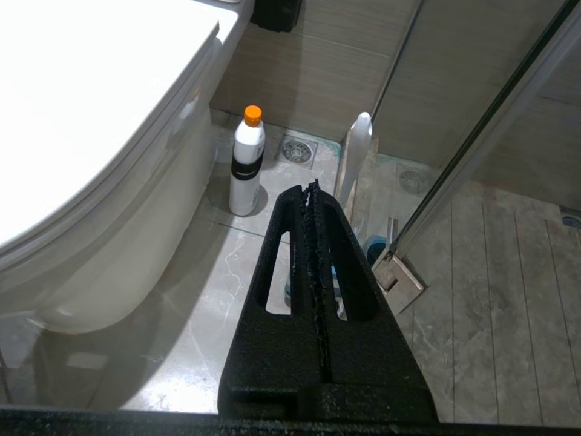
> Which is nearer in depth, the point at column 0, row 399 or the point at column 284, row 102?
the point at column 0, row 399
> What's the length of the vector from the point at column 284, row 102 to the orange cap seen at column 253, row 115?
approx. 340 mm
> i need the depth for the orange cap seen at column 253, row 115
approx. 701 mm
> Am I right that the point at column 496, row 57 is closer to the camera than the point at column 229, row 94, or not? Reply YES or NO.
YES
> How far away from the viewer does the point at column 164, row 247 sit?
approx. 753 mm
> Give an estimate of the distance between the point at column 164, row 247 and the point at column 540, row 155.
approx. 891 mm
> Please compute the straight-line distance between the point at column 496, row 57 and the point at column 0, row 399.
approx. 1098 mm
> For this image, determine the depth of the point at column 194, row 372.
approx. 691 mm
